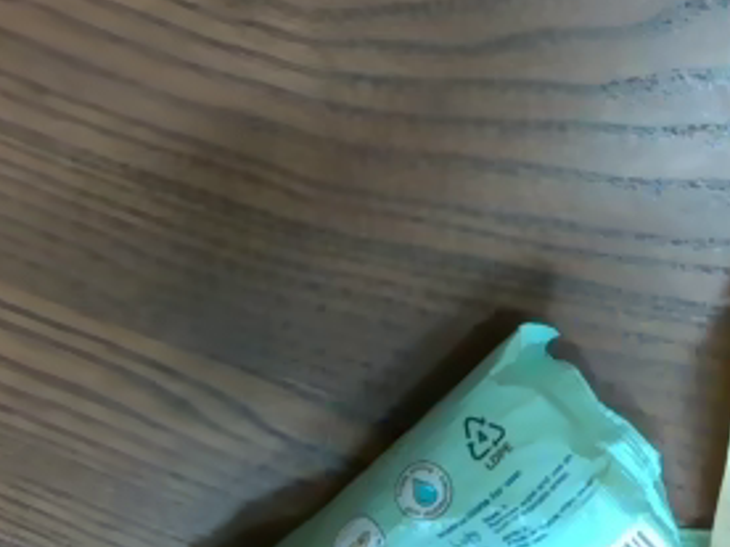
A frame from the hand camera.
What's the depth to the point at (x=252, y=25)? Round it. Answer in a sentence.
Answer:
The distance between the camera and the point at (x=252, y=25) comes out to 20 centimeters.
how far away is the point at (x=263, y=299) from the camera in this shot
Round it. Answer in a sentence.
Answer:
By my estimate, the point at (x=263, y=299) is 21 centimeters from the camera.
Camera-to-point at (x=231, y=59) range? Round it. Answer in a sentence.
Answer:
The point at (x=231, y=59) has a depth from the camera of 20 centimeters.
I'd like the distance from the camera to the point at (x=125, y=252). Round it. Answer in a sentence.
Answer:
The distance between the camera and the point at (x=125, y=252) comes out to 22 centimeters.
